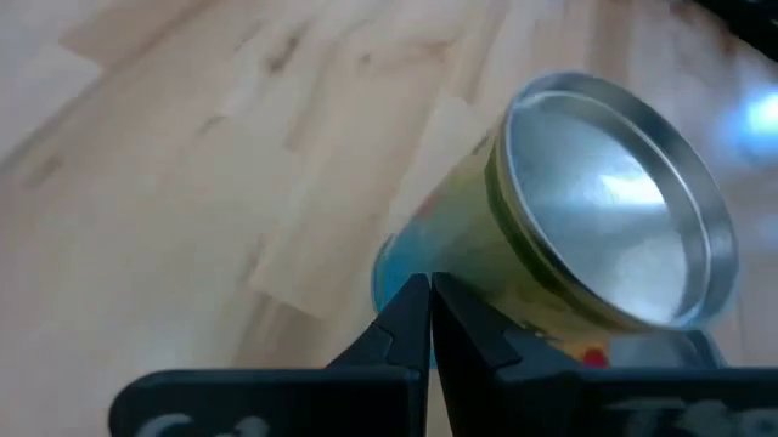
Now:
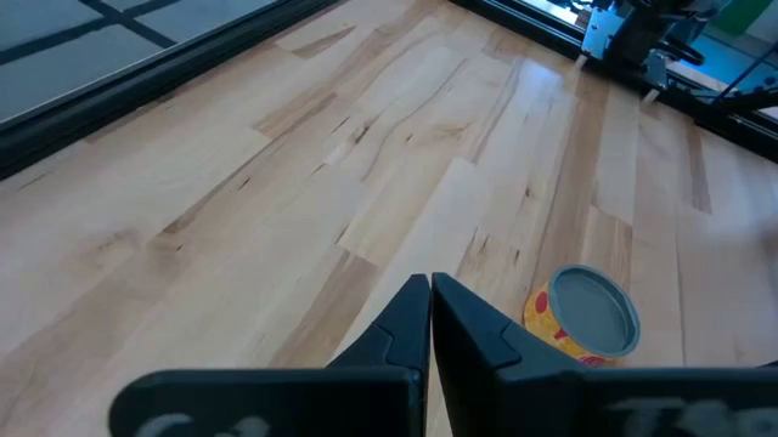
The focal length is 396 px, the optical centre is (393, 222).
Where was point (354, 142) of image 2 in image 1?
[271, 70]
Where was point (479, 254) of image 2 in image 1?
hidden
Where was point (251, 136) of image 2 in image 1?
[59, 62]
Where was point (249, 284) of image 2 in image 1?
[59, 407]
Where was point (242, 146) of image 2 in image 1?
[41, 85]
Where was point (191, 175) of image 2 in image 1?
out of view
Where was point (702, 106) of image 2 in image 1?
[745, 4]
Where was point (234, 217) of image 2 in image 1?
[20, 252]
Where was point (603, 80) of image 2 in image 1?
out of view
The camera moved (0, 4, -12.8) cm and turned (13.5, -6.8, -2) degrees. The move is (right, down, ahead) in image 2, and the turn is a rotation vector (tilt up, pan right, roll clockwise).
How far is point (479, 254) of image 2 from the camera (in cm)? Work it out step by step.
Match in image 1: hidden, so can't triangulate
Depth ≈ 29.8 cm
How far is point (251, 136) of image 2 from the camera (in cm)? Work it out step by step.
Match in image 1: (59, 62)
Lens distortion: small
Corrected for the turn = (59, 62) rotated by (-13.5, 6.8, 2) degrees = (153, 162)
Parallax in x = 153 - 251 = -98 px
Pixels from centre = 153 - 393 = -240 px
Depth = (focal length * move right - pixels from centre * move ahead) / parallax = (396 * 0 - (-240) * (-12.8)) / (-98) = (0 - 3072) / (-98) = -3072 / (-98) = 31.3 cm
